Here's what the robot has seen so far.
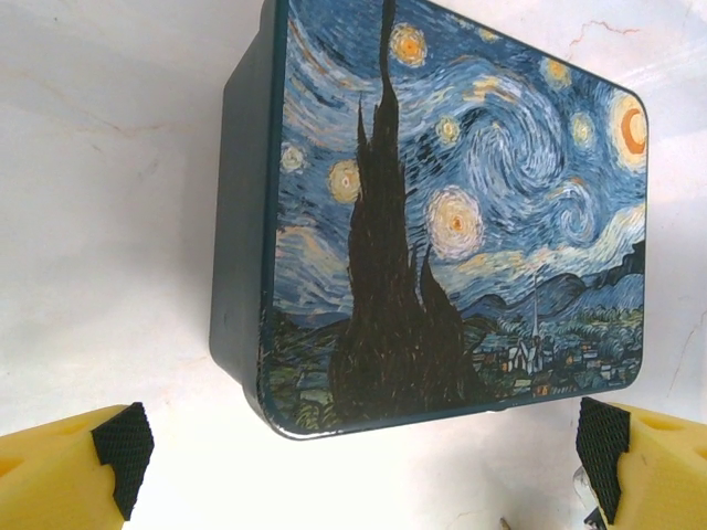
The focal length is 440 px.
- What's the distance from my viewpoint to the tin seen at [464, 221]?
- 13.8cm.
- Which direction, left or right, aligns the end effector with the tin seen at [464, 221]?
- Right.
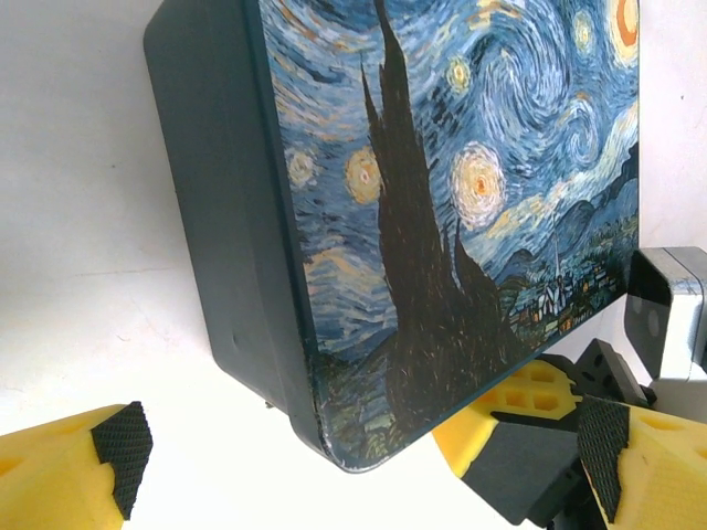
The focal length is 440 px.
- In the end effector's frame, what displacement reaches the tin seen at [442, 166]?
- Right: 1.9cm, then up: 4.9cm, then forward: 3.1cm.
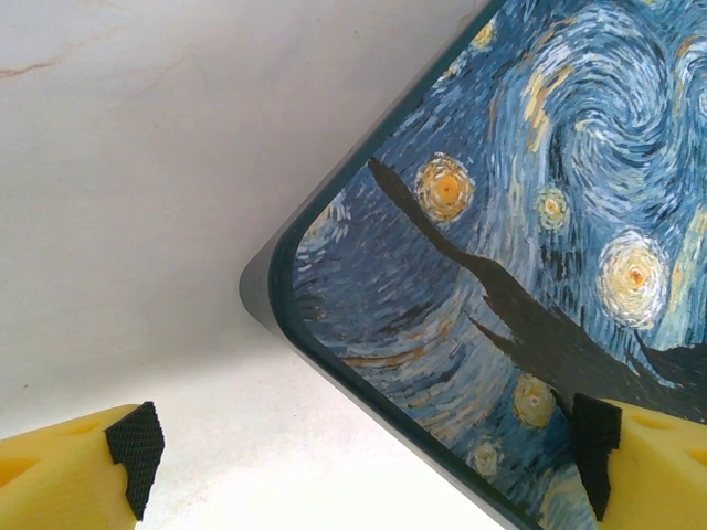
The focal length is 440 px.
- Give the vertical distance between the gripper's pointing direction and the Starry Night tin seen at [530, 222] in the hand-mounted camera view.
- Up: 3.9cm.
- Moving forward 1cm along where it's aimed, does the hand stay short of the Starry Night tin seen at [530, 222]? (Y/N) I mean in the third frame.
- Y.
